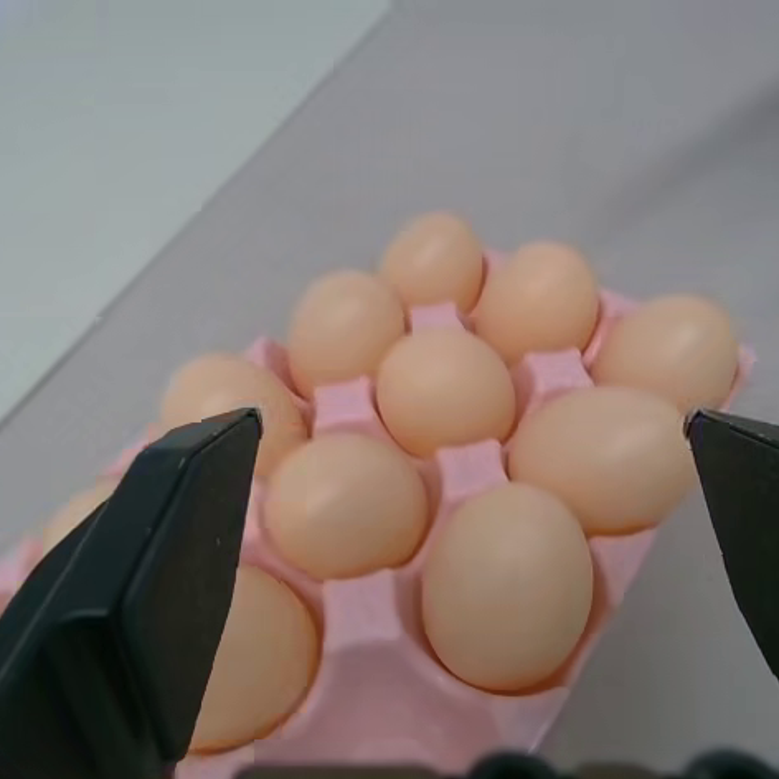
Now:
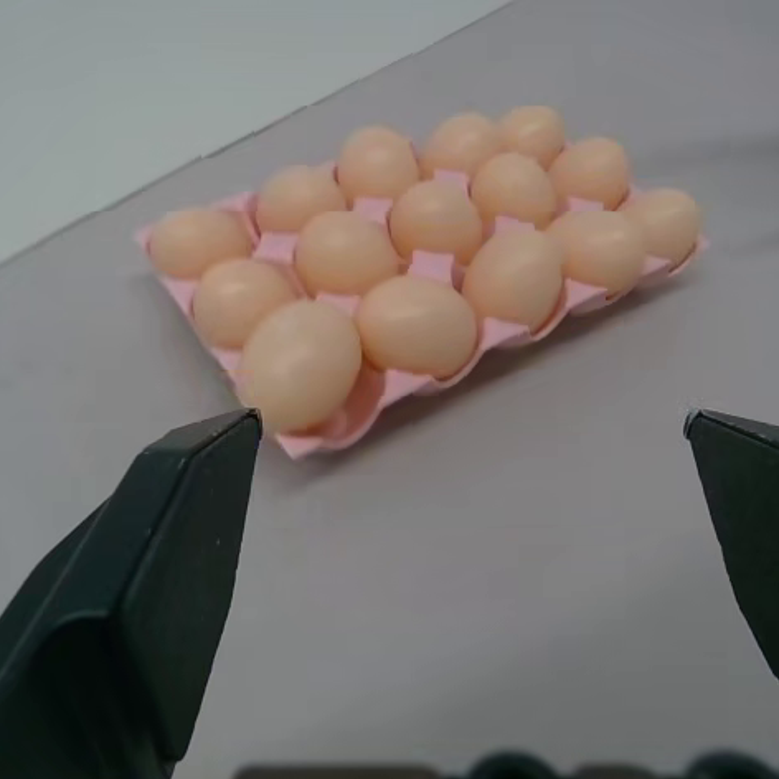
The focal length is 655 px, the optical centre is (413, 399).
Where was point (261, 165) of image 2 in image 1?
[69, 426]
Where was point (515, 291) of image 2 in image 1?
[522, 625]
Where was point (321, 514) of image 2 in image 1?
out of view
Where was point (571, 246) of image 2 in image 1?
[579, 480]
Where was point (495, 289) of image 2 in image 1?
[487, 634]
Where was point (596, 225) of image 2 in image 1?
[604, 427]
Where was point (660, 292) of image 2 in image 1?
hidden
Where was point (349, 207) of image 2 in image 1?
hidden
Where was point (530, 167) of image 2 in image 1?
[457, 343]
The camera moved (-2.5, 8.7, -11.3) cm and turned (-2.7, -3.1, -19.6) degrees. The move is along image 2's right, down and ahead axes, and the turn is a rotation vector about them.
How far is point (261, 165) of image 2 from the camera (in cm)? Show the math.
Same point in image 1: (69, 426)
Lens distortion: small
Corrected for the turn = (69, 426) rotated by (2.7, 3.1, 19.6) degrees = (127, 287)
Shift in x = 127 − 261 = -134 px
Pixels from centre = 127 − 413 = -286 px
Depth = (focal length × move right − pixels from centre × move ahead) ÷ shift = (655 × (-2.5) − (-286) × (-11.3)) ÷ (-134) = (-1637.5 − 3231.8) ÷ (-134) = -4869.3 ÷ (-134) = 36.3 cm
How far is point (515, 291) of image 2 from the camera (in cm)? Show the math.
Same point in image 1: (522, 625)
Lens distortion: small
Corrected for the turn = (522, 625) rotated by (2.7, 3.1, 19.6) degrees = (479, 622)
Shift in y = 622 − 291 = 331 px
Pixels from centre = 622 − 399 = 223 px
Depth = (focal length × move down − pixels from centre × move ahead) ÷ shift = (655 × 8.7 − 223 × (-11.3)) ÷ 331 = (5698.5 − (-2519.9)) ÷ 331 = 8218.4 ÷ 331 = 24.8 cm
